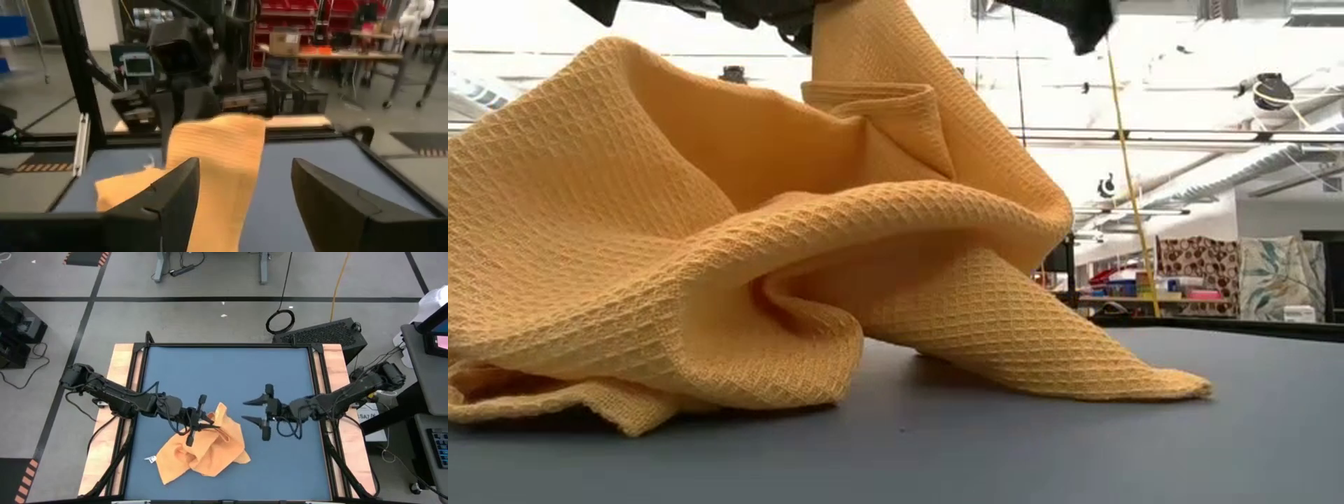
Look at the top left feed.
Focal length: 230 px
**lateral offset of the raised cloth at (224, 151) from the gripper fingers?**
11 mm to the left or so.

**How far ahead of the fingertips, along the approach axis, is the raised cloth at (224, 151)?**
Approx. 68 mm.

